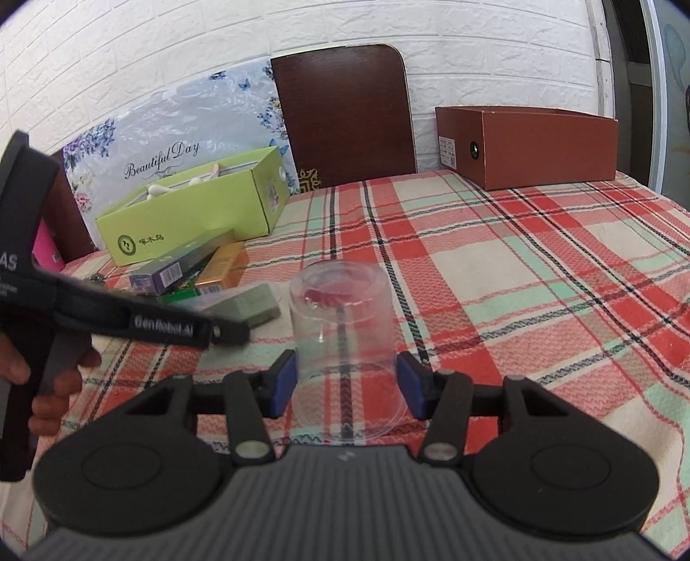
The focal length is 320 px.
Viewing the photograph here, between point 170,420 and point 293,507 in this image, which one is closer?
point 293,507

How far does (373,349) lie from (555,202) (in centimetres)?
37.7

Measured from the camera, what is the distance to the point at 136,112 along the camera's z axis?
43.1cm

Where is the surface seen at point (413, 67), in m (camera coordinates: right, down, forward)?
(0.118, -0.367, 0.460)

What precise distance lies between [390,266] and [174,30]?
56.1 cm

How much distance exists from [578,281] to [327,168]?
0.424 metres

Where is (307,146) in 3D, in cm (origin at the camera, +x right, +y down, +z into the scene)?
(-6.4, -22.1, 50.2)

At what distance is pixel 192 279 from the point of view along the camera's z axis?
297mm

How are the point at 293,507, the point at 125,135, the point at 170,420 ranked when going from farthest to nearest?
the point at 125,135 > the point at 170,420 > the point at 293,507

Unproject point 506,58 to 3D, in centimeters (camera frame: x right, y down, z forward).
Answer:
(30.8, -42.0, 44.5)

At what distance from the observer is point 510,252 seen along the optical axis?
0.278 m

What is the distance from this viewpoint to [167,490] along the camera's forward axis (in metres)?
0.039

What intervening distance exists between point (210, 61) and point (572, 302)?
611 mm

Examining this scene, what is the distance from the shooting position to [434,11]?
402 millimetres

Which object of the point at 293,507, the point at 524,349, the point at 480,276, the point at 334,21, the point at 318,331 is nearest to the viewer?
the point at 293,507

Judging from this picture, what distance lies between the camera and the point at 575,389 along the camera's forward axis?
0.142 m

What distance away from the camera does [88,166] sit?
1.510 feet

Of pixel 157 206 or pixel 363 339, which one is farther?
pixel 157 206

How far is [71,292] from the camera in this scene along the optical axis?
3.86 inches

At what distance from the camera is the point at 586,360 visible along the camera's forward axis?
0.511ft

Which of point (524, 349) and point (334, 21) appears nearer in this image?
point (524, 349)

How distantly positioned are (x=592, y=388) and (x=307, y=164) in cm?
50.4

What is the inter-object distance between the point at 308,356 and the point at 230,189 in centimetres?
29.7
